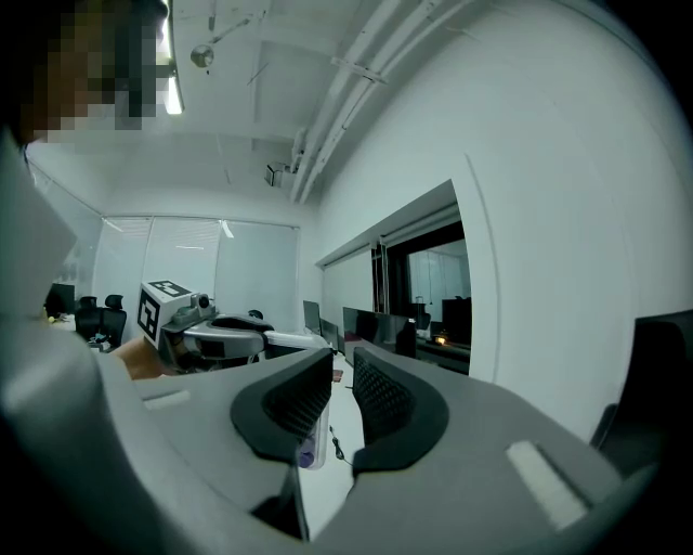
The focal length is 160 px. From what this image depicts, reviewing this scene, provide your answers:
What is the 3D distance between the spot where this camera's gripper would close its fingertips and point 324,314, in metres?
2.360

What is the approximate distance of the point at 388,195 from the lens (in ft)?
3.282

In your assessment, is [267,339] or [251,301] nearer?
[267,339]

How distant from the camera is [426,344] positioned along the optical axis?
0.918m

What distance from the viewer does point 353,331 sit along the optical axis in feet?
2.956

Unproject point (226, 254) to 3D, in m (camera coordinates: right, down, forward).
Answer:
(-1.670, -0.245, 1.997)

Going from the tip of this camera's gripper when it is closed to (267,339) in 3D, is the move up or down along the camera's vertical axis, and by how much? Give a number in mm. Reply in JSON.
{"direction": "down", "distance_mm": 31}

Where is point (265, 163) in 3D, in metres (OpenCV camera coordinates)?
(-1.364, -1.852, 2.329)

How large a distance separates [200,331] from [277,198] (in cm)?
271.0

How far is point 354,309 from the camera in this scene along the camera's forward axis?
2.923 feet

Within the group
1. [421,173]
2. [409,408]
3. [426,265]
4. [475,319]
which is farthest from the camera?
[426,265]

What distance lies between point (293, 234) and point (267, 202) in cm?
67.7

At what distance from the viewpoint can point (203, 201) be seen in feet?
6.201

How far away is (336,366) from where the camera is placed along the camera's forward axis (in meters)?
1.101

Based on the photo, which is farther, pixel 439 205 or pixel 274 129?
pixel 274 129

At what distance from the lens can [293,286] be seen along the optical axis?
7.717 ft

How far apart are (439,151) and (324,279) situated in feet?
6.976

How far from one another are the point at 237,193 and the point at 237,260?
107.2 cm

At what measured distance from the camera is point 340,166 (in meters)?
1.845

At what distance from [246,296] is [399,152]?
7.734ft

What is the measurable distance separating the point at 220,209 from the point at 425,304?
282.2 centimetres

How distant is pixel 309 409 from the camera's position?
0.240 feet

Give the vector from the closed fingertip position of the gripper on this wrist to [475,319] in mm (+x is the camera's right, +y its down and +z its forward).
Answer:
(478, 119, 382)

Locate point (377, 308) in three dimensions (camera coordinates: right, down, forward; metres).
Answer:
(0.261, 0.303, 1.316)

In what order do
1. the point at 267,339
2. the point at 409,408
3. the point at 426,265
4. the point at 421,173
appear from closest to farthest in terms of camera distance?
the point at 409,408
the point at 267,339
the point at 421,173
the point at 426,265

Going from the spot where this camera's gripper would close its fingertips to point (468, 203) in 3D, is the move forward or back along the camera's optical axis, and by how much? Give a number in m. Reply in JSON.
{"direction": "forward", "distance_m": 0.425}
